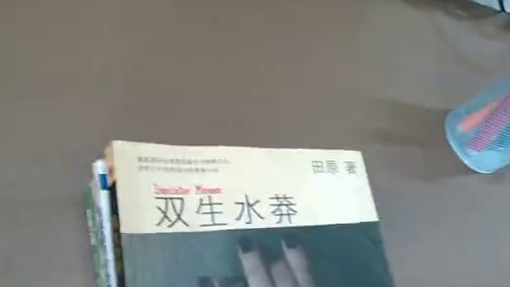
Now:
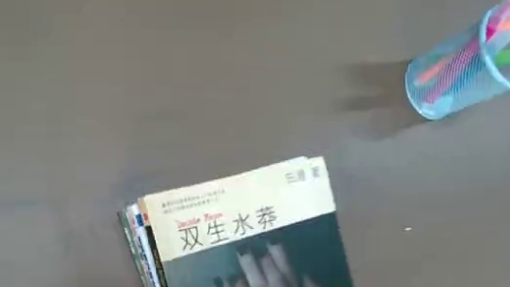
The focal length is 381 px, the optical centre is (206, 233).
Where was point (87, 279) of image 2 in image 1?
[18, 269]
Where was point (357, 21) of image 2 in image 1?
[390, 63]
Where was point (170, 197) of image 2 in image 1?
[150, 151]
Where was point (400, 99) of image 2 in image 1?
[441, 146]
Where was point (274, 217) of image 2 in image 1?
[294, 211]
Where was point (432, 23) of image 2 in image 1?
[468, 83]
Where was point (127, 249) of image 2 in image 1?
[86, 239]
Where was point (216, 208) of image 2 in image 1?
[213, 182]
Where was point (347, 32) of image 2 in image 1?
[380, 70]
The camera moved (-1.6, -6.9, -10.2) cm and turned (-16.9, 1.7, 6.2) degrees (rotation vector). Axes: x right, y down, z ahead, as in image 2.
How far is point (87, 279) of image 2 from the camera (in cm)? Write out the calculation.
Match in image 1: (18, 269)
Lens distortion: small
Without the rotation = (18, 269) rotated by (16.9, -1.7, -6.2) degrees = (1, 177)
Shift in y = 177 − 279 = -102 px
Pixels from centre = 177 − 233 = -56 px
Depth = (focal length × move down − pixels from centre × move ahead) / shift = (381 × (-6.9) − (-56) × (-10.2)) / (-102) = (-2628.9 − 571.2) / (-102) = -3200.1 / (-102) = 31.4 cm
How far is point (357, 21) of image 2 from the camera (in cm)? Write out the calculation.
Match in image 1: (390, 63)
Lens distortion: small
Without the rotation = (390, 63) rotated by (16.9, -1.7, -6.2) degrees = (384, -118)
Shift in y = -118 − 21 = -139 px
Pixels from centre = -118 − 233 = -351 px
Depth = (focal length × move down − pixels from centre × move ahead) / shift = (381 × (-6.9) − (-351) × (-10.2)) / (-139) = (-2628.9 − 3580.2) / (-139) = -6209.1 / (-139) = 44.7 cm
